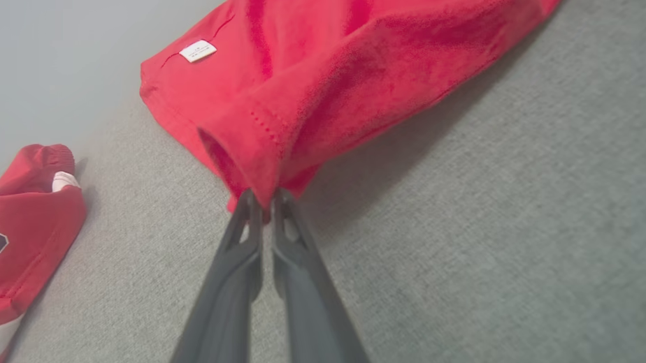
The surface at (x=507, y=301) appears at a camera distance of 12.5 centimeters.
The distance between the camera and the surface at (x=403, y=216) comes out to 14.5 centimeters.
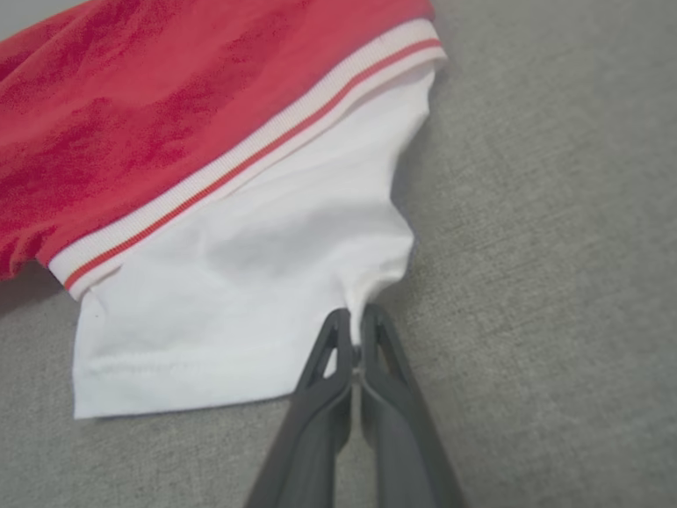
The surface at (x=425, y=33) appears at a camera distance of 13.6 centimeters.
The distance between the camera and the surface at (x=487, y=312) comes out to 10.6 centimeters.
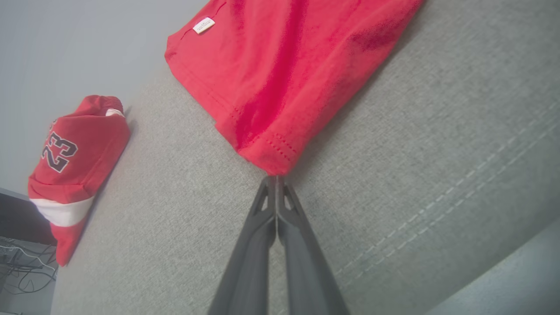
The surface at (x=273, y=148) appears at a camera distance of 11.7 centimeters.
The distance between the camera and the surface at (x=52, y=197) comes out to 20.7 centimeters.
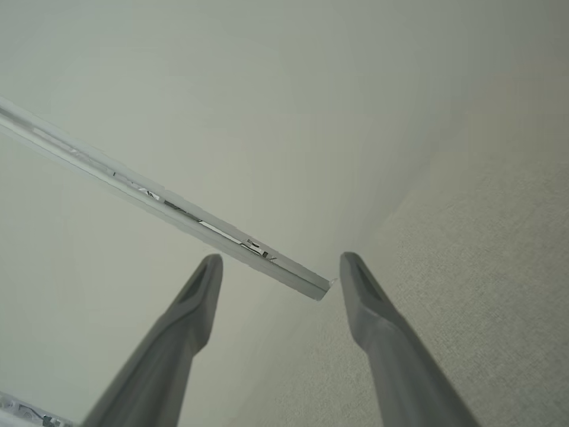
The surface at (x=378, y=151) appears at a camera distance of 65.9 centimeters.
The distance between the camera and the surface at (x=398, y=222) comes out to 39.3 centimeters.
